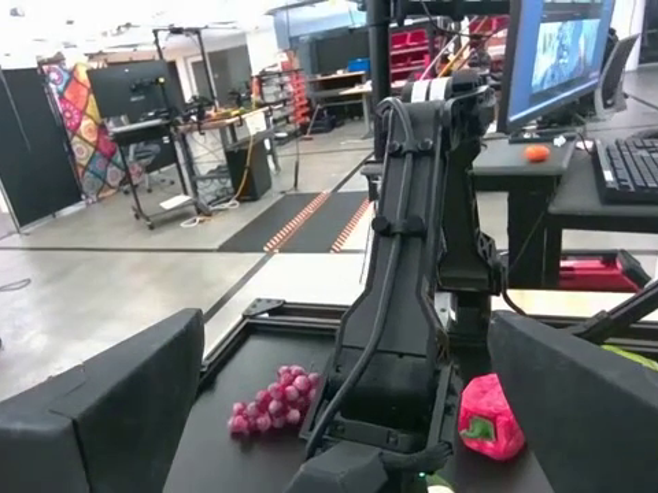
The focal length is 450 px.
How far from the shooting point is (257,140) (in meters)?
4.41

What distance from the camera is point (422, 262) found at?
0.981ft

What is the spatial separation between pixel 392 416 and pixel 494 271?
0.37 m

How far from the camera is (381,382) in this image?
0.875 ft

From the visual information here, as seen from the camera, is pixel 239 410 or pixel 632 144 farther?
pixel 632 144

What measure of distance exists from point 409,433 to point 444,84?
0.29 m

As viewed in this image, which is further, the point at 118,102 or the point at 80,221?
the point at 80,221

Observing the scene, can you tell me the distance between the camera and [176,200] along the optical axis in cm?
436.0

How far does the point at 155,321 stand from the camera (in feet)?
8.24

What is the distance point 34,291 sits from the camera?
10.288 ft

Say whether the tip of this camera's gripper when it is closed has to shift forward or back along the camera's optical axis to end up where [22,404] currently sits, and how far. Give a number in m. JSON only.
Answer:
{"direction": "back", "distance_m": 0.051}

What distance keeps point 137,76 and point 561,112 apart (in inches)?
143.48

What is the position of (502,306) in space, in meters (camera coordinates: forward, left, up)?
(0.707, -0.270, -0.094)

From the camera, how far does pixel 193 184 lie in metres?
4.33

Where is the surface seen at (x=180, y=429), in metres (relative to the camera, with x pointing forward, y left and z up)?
(0.091, 0.031, -0.038)

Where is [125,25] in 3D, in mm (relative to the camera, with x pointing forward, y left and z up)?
(4730, 2225, 2417)

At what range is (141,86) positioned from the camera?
383.1 centimetres

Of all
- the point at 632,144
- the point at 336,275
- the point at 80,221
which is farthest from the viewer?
the point at 80,221

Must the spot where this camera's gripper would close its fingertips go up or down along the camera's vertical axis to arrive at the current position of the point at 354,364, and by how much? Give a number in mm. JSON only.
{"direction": "down", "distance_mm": 53}

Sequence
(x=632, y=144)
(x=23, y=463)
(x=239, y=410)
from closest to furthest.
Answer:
(x=23, y=463) < (x=239, y=410) < (x=632, y=144)

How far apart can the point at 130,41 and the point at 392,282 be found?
551.9 cm

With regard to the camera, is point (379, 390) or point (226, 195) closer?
point (379, 390)

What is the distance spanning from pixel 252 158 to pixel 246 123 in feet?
1.33

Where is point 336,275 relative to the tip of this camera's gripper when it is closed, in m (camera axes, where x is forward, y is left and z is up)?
(2.600, -0.037, -0.159)

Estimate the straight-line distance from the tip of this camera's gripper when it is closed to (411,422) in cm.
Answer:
17.8

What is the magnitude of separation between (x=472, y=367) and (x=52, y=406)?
600 millimetres

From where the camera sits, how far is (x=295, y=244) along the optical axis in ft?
10.55
